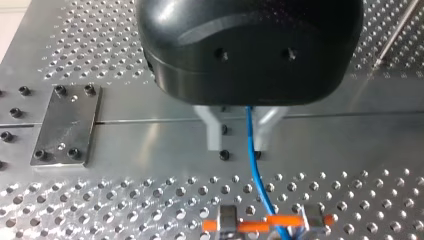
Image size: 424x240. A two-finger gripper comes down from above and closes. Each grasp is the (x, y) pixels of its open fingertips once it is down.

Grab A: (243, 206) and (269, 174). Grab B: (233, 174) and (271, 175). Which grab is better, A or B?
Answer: B

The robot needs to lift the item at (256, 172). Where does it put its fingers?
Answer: [[235, 166], [267, 165]]

